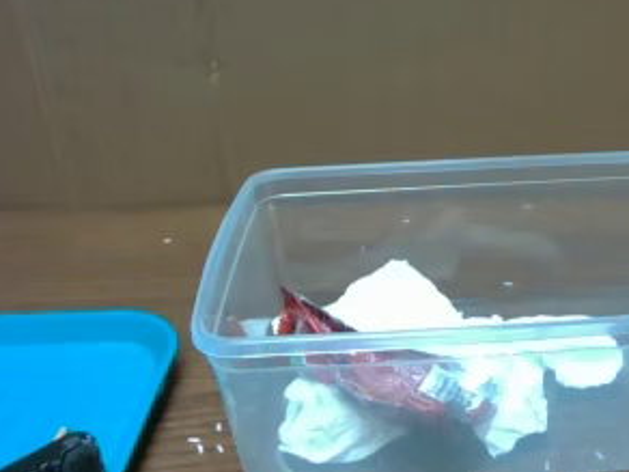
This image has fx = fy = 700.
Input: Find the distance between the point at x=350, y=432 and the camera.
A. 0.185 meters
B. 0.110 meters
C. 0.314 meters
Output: C
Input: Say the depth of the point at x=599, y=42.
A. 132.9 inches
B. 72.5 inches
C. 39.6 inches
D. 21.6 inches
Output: D
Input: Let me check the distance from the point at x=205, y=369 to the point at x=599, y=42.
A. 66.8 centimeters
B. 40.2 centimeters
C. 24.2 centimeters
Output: B
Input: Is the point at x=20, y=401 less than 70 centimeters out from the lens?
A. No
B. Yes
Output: B
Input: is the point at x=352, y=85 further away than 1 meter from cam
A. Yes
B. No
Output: B
